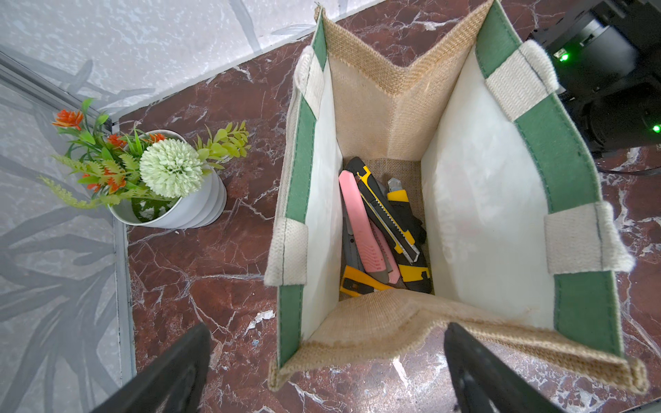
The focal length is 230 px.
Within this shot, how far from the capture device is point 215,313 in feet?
1.208

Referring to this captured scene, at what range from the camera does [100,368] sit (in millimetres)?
388

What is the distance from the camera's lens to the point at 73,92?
463 mm

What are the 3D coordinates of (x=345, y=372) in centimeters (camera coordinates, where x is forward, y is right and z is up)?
(32.3, 2.2, -21.9)

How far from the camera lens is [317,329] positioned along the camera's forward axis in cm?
17.9

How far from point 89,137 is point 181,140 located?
0.312ft

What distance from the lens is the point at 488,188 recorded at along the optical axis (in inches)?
8.11

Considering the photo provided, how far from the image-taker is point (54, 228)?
0.395 m

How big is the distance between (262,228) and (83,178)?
220 mm

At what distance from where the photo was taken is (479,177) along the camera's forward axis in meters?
0.214

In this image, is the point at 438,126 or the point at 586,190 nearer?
the point at 586,190

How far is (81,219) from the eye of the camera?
17.24 inches

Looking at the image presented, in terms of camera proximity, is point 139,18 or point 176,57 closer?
point 139,18

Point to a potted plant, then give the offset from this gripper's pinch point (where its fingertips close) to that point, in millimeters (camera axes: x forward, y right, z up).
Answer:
(168, 185), offset (163, -179, 71)

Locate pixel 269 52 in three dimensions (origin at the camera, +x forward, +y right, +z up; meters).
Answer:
(0.490, -0.126, 0.302)

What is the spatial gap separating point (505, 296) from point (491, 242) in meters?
0.043

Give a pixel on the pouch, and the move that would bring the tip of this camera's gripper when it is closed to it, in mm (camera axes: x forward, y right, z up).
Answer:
[572,171], offset (54, 157, 70)

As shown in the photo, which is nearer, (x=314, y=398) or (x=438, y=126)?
(x=438, y=126)

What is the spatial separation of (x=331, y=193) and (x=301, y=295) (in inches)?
4.07
